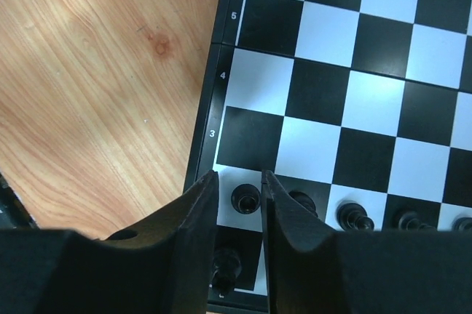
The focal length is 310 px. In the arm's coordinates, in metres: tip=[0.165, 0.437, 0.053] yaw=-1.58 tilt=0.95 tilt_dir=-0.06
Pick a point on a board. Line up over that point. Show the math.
Board: at (382, 94)
Where the gripper would land: (239, 177)
Gap right in the image ≈ 0.078 m
Gap up in the image ≈ 0.045 m
Image right, in the arm's axes = (cos(yaw), sin(yaw)) = (cos(-1.58), sin(-1.58)) = (-0.009, -1.000)
Image up, in the arm's axes = (-sin(yaw), cos(yaw)) = (1.000, -0.009)
Move = gap right × image right + gap up × image up = 0.078 × (-0.009, -1.000) + 0.045 × (1.000, -0.009) = (0.044, -0.078) m
Target = tip + move = (0.165, 0.437) + (0.044, -0.078) = (0.209, 0.359) m
Length of the move = √(0.044² + (-0.078)²) = 0.090 m
Lined up before moving (within 0.02 m)? 0.090 ≥ 0.02, so no
